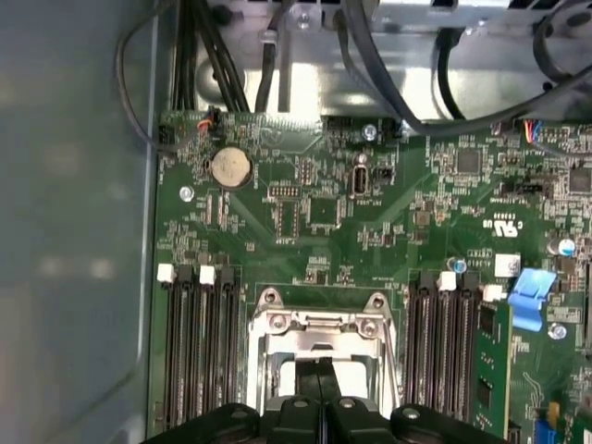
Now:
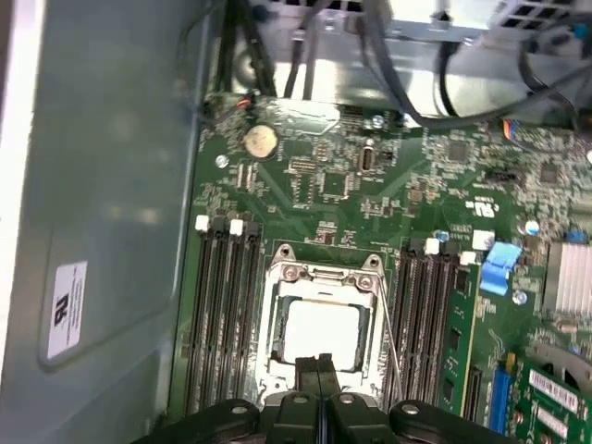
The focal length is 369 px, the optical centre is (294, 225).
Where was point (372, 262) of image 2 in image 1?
[375, 302]
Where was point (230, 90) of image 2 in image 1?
[193, 107]
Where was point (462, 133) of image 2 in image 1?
[472, 139]
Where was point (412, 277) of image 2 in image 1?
[425, 317]
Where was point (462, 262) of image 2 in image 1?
[486, 298]
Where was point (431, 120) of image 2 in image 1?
[433, 126]
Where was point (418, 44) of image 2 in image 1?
[410, 37]
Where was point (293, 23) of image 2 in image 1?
[261, 23]
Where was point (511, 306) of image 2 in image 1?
[547, 343]
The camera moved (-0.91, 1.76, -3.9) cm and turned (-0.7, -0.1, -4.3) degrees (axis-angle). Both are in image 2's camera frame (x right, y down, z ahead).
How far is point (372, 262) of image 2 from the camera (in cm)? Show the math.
Same point in image 1: (375, 302)
Lens distortion: small
With the camera's turn undone = (375, 302) rotated by (0.7, 0.1, 4.3) degrees = (370, 303)
Shift in y = 303 - 262 = 41 px
Pixels from centre = 303 - 225 = 78 px
Depth = (focal length · move down - pixels from centre · move ahead) / shift = (369 · 1.76 - 78 · (-3.9)) / 41 = (649.44 - (-304.2)) / 41 = 953.64 / 41 = 23.3 cm
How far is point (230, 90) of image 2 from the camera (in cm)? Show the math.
Same point in image 1: (193, 107)
Lens distortion: small
With the camera's turn undone = (193, 107) rotated by (0.7, 0.1, 4.3) degrees = (203, 95)
Shift in x = 203 - 230 = -27 px
Pixels from centre = 203 - 294 = -91 px
Depth = (focal length · move right - pixels from centre · move ahead) / shift = (369 · (-0.91) - (-91) · (-3.9)) / (-27) = (-335.79 - 354.9) / (-27) = -690.69 / (-27) = 25.6 cm
